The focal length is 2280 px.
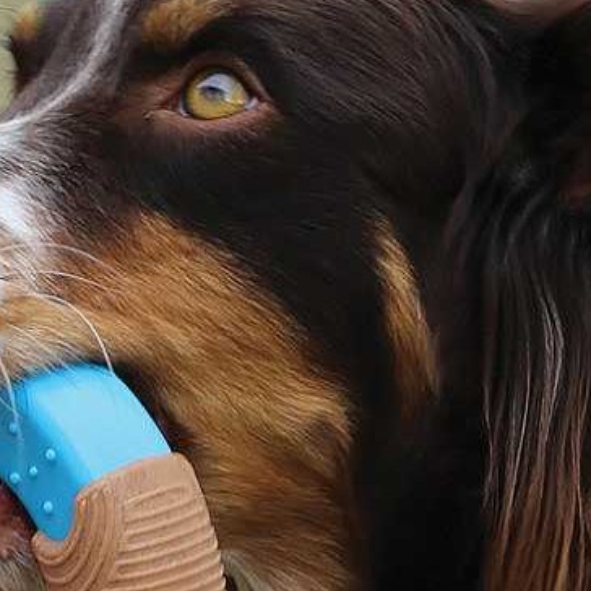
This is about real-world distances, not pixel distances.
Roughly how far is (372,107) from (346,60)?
6 cm

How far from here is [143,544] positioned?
2.46 meters

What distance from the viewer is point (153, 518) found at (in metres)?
2.47

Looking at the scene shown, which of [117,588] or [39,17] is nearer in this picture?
[117,588]

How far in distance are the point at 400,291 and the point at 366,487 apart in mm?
237

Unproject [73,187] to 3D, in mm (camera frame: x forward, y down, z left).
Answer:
(2685, -127, 261)

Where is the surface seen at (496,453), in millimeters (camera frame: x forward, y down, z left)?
(2654, 184, -234)

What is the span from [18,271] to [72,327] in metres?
0.09

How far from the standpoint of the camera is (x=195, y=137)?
269 cm

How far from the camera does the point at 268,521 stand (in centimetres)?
270

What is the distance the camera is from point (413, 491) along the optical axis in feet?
8.86

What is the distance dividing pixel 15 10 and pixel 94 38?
0.41 m

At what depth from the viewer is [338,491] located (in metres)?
2.70

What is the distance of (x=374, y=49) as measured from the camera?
2779mm

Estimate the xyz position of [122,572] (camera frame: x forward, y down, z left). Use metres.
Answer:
(2.46, 0.30, 0.19)

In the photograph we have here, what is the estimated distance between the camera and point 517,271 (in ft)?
8.85

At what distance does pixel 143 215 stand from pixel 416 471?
443 mm

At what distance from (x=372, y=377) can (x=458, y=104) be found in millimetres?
355

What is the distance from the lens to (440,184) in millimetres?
2769
